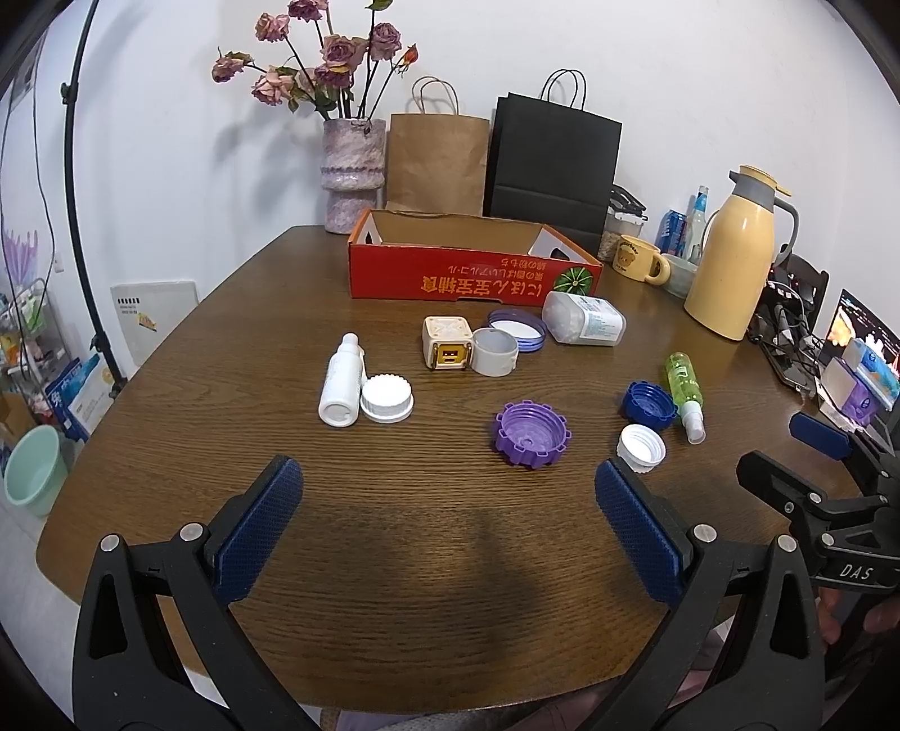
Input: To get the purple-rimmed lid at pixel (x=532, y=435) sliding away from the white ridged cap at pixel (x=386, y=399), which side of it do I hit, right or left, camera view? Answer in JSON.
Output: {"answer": "left"}
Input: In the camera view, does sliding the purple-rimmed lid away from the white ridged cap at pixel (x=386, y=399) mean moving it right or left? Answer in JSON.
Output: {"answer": "right"}
